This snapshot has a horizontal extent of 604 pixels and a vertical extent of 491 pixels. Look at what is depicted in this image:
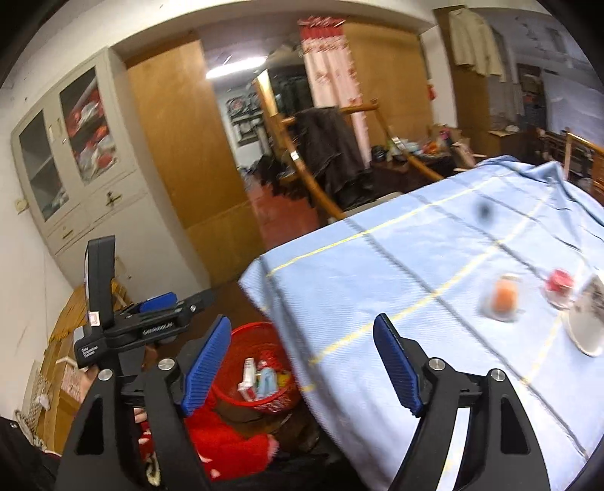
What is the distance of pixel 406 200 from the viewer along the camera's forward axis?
16.85 inches

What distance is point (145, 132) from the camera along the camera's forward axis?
1064 mm

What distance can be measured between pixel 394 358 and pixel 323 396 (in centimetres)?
15.4

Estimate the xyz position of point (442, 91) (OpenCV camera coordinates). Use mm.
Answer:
(1467, -1757, 1653)

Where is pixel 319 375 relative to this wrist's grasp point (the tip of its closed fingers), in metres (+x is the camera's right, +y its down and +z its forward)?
(0.015, 0.081, 0.078)

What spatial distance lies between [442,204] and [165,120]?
1.559 metres

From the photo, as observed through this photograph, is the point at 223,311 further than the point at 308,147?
Yes

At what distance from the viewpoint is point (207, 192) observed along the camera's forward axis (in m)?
1.461

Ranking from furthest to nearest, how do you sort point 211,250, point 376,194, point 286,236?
1. point 286,236
2. point 211,250
3. point 376,194

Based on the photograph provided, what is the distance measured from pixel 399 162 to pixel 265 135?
274.1cm

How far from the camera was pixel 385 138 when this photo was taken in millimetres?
1832

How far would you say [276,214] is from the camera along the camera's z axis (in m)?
2.872

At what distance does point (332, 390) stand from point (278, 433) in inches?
16.68

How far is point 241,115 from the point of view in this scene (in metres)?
4.280

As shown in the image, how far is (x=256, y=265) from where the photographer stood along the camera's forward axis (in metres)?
0.373

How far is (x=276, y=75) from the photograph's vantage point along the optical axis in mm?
2963

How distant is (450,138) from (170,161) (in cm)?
198.6

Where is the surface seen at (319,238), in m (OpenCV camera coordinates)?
(0.026, -0.032, 0.385)

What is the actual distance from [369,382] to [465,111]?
2.629 metres

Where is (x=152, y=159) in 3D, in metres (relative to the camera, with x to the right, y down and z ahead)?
(-0.971, -0.622, 1.154)

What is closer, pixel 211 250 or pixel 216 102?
pixel 216 102

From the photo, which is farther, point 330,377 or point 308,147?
point 308,147

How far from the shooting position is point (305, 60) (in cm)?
127.7

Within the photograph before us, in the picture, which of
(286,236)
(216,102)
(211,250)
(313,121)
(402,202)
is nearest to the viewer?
(402,202)

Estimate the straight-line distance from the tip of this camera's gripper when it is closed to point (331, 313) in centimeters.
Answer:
13.4

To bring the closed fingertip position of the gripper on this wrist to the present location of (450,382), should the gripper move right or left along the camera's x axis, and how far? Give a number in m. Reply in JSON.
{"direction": "right", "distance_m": 0.050}

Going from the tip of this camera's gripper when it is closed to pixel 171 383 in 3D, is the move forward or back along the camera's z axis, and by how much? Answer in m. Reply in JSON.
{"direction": "back", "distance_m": 0.065}
